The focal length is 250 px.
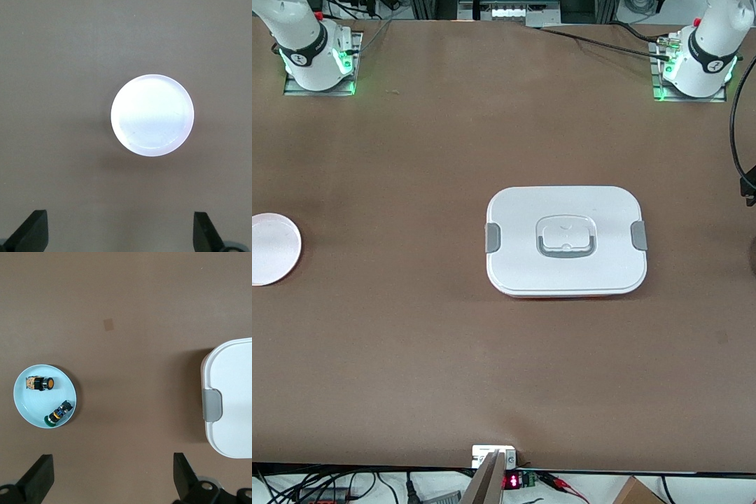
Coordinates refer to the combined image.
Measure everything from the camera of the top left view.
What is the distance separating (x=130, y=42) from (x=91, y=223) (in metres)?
0.448

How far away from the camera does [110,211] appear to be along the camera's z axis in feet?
2.032

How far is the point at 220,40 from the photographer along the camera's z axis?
0.533 m

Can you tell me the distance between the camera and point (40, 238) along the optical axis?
14.3cm

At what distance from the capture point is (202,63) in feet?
1.783

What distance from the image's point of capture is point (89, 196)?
61.2 centimetres

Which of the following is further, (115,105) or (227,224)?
(227,224)

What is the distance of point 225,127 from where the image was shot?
1.874 ft

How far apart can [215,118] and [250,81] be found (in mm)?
114

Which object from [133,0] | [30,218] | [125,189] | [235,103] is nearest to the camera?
[30,218]

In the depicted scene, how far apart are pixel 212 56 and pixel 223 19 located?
3.20 inches

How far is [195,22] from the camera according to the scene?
527 mm

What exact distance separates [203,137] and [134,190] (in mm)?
210

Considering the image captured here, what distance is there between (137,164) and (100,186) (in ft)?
0.347

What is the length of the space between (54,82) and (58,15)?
142 mm

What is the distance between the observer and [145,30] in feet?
1.748

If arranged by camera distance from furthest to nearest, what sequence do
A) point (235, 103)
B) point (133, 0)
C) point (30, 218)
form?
point (235, 103) → point (133, 0) → point (30, 218)

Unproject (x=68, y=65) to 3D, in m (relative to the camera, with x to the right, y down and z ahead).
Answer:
(-0.125, -0.133, 0.551)

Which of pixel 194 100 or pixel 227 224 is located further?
pixel 227 224

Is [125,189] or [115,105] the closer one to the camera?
[115,105]

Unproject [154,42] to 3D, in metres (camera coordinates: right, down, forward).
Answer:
(0.061, -0.182, 0.537)

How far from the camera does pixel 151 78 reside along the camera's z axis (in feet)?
1.780

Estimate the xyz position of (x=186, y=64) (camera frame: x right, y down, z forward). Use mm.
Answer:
(133, -136, 545)
